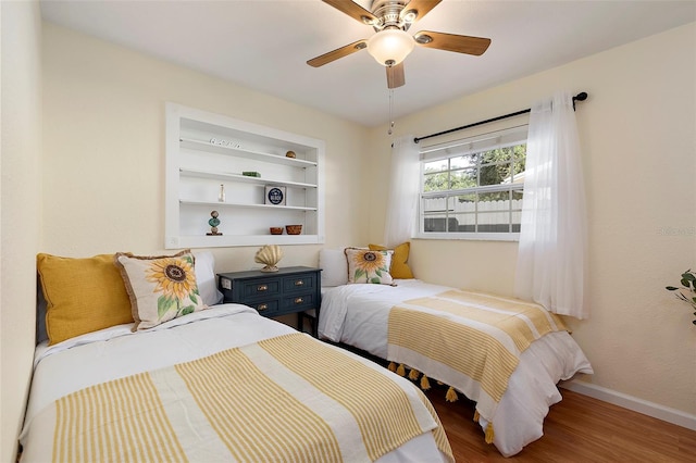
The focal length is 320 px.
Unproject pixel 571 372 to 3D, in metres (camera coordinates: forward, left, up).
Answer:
(2.26, -1.59, -1.00)

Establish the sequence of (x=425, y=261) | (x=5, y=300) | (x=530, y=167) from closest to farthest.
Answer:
(x=5, y=300), (x=530, y=167), (x=425, y=261)

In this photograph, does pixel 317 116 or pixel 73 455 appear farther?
pixel 317 116

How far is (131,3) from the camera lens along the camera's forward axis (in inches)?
72.5

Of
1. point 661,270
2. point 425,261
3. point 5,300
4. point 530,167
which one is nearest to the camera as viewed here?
point 5,300

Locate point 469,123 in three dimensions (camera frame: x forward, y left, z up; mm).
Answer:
(3086, -1180, 1053)

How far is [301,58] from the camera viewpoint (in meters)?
2.40

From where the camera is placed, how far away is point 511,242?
9.19ft

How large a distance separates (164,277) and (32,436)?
1.10 m

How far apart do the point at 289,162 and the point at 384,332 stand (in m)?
1.97

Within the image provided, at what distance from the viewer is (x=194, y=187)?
9.09 ft

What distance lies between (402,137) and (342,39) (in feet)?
5.26

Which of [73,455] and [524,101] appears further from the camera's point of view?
[524,101]

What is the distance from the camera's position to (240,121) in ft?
9.48

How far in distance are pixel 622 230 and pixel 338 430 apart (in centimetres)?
245

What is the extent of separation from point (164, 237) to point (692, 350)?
369 centimetres

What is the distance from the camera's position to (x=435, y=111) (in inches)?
133

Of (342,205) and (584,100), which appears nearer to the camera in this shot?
(584,100)

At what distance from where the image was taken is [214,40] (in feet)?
7.19

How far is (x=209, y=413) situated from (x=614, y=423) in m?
2.47

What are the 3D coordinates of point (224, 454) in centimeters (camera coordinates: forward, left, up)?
(82, 32, -58)

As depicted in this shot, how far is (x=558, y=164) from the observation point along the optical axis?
2432 millimetres

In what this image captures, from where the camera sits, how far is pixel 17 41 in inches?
40.7
